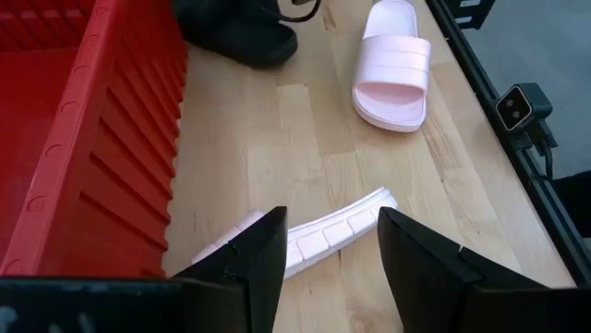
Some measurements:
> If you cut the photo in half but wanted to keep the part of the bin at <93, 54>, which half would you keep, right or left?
Left
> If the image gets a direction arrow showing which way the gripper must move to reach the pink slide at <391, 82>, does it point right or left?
Right
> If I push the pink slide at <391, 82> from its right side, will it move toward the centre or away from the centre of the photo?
Toward the centre
